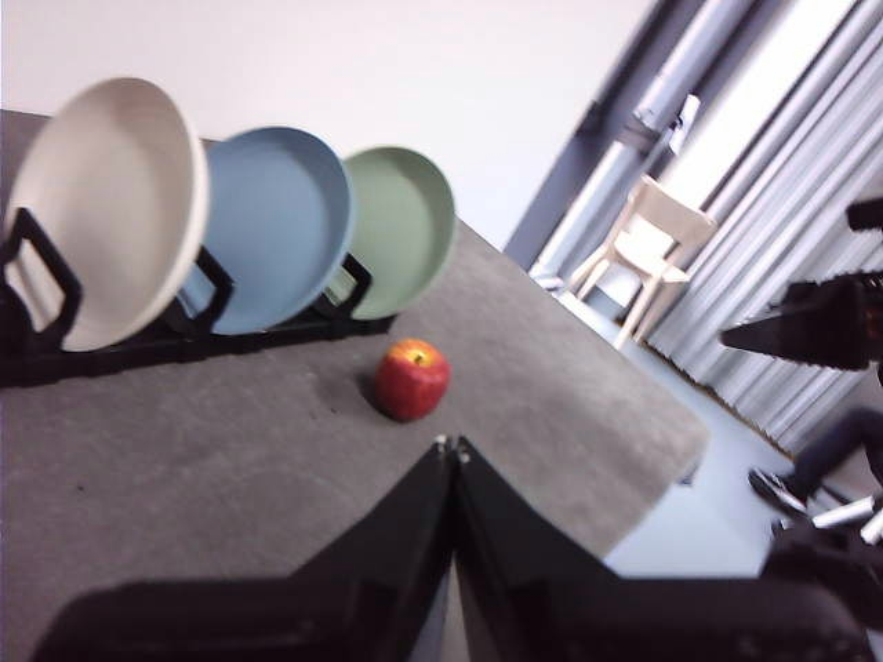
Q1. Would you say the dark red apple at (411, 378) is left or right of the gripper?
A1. left

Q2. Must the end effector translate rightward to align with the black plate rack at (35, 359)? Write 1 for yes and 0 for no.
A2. 0

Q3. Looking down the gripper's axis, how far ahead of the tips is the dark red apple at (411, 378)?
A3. approximately 40.4 cm

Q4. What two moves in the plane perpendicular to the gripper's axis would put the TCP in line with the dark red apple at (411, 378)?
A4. 3.6 cm to the left / 16.8 cm down

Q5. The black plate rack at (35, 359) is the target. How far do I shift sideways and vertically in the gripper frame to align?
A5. 28.6 cm to the left / 9.7 cm down

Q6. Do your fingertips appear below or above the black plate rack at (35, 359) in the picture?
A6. below

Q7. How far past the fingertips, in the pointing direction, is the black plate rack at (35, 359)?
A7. approximately 28.4 cm

